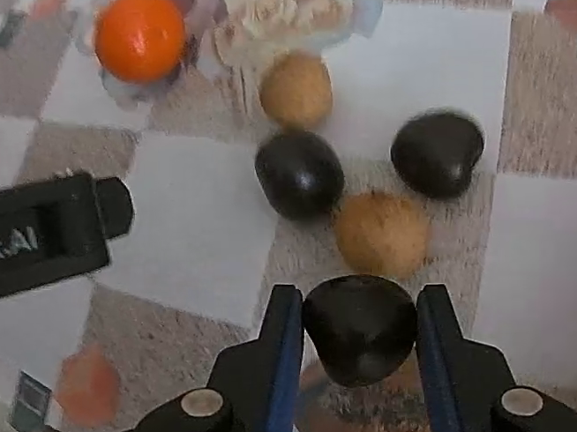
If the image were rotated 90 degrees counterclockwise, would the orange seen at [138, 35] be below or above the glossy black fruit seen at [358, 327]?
below
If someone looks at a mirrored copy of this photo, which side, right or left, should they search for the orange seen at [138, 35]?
right
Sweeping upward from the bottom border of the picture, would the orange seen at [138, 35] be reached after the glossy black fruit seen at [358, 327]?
yes
